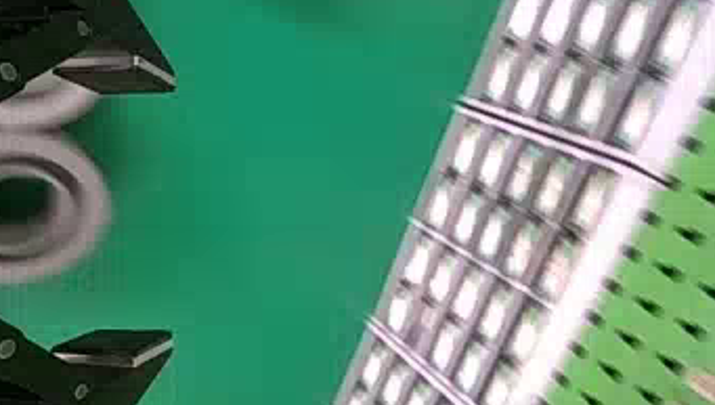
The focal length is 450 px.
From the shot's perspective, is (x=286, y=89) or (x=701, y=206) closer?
(x=286, y=89)

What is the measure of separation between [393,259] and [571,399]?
1.020 ft

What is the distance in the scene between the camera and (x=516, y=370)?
0.503 meters

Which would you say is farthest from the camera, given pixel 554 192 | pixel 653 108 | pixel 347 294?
pixel 347 294

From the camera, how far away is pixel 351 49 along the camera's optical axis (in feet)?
1.463

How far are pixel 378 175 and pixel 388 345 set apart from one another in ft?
0.822

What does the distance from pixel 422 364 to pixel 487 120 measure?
326 millimetres

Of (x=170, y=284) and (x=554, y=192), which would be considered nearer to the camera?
(x=170, y=284)

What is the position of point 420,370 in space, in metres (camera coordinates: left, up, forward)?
(-0.084, -0.223, 0.594)

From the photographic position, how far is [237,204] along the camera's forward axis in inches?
17.20

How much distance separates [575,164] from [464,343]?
24.9cm

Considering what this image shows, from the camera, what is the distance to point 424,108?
549 millimetres

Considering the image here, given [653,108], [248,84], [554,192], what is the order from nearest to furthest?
[248,84], [653,108], [554,192]

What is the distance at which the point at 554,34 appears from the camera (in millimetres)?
506

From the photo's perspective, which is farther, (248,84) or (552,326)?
(552,326)

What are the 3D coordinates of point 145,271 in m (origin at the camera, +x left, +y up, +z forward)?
(0.187, -0.061, 0.404)

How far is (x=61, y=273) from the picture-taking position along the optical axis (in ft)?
1.176

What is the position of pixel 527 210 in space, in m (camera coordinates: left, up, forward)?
(-0.193, -0.010, 0.507)

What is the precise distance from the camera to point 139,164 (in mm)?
363

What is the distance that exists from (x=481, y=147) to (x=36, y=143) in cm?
44.6

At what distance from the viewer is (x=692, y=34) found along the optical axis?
413 mm

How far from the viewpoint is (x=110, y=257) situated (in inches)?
14.89

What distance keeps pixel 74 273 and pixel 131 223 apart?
0.057 meters
